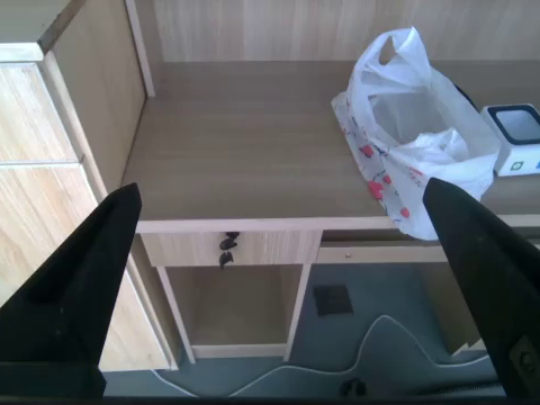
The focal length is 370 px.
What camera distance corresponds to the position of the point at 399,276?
1.201m

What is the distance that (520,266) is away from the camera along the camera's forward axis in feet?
0.292

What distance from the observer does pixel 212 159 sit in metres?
0.595

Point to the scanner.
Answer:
(524, 137)

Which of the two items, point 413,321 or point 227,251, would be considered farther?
point 413,321

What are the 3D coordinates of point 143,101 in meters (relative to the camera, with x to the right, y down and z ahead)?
(-0.235, -0.186, 0.678)

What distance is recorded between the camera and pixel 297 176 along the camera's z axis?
582 millimetres

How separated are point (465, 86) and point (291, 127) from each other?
385 mm

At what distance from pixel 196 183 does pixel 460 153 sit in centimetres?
36.7

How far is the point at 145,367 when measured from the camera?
2.977ft

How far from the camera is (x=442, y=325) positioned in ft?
3.578

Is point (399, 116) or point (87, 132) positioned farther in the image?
point (399, 116)

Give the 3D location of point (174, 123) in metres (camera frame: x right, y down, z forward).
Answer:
(-0.168, -0.139, 0.649)

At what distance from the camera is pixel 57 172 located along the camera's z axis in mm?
433

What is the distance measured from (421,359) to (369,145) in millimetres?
761

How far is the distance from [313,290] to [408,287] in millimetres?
300

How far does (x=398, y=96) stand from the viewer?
2.275 feet
